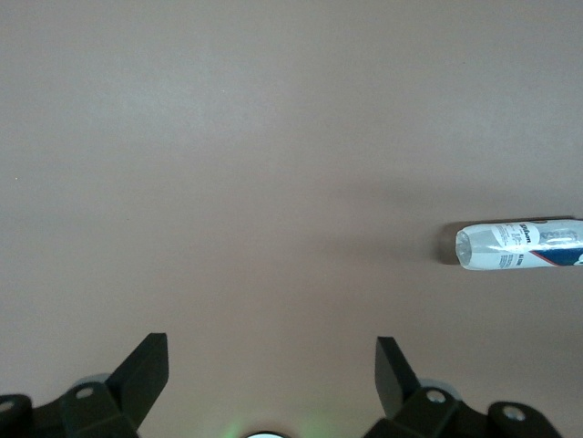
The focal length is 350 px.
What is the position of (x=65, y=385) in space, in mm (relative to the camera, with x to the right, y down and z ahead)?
(-452, 320, 690)

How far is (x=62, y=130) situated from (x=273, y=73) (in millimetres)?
364

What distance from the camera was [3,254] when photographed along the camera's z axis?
2.077 feet

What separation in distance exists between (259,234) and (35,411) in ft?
1.677

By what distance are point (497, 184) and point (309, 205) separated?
317 mm

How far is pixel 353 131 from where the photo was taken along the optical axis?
57.3cm

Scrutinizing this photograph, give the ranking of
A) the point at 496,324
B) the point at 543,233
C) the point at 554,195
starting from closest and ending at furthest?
1. the point at 543,233
2. the point at 554,195
3. the point at 496,324

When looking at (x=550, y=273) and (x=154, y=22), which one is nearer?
(x=154, y=22)

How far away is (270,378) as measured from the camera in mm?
677

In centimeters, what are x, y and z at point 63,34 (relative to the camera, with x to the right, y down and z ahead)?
(-36.3, -29.6, 54.9)

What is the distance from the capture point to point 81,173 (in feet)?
1.961

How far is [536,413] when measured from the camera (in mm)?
96

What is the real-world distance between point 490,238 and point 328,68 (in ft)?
1.197

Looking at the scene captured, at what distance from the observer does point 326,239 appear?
0.613 meters

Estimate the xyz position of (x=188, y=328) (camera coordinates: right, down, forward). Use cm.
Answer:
(-19.8, 19.6, 65.7)

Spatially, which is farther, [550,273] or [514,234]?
[550,273]

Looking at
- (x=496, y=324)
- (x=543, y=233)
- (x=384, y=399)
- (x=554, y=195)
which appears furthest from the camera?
(x=496, y=324)

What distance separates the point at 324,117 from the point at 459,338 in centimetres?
46.9

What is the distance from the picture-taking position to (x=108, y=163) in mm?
593

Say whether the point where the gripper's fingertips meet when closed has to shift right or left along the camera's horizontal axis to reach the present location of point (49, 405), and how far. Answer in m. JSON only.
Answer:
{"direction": "left", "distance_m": 0.063}

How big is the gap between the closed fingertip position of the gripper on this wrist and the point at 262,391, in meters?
0.584

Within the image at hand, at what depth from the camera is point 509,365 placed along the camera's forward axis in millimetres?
658

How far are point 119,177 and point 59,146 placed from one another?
0.363 ft

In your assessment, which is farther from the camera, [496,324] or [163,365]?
[496,324]

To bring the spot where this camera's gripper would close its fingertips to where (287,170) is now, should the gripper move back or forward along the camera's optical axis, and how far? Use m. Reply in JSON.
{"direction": "forward", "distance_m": 0.425}

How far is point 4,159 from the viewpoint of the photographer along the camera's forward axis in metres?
0.595

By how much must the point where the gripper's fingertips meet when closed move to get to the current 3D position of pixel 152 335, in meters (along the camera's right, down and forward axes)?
(-0.054, -0.012, -0.006)
